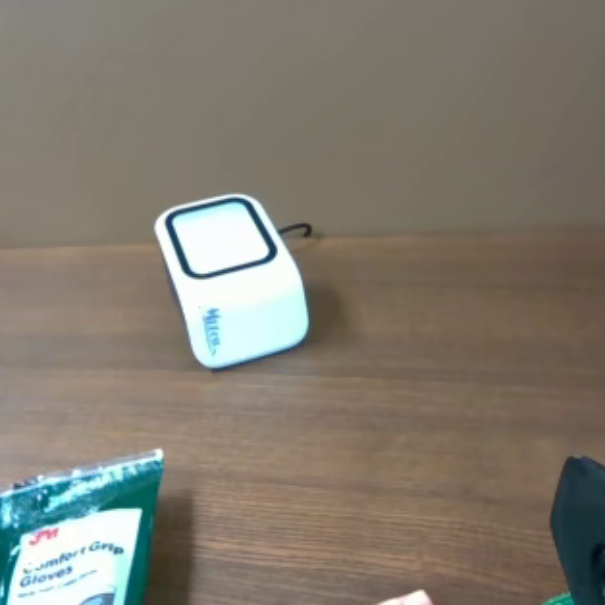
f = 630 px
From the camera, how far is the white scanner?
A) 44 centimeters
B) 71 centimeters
A
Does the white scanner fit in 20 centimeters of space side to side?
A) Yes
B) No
A
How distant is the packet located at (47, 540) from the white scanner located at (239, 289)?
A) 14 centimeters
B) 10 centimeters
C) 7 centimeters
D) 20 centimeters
D
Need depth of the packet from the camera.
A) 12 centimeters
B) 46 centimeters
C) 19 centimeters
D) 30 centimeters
D
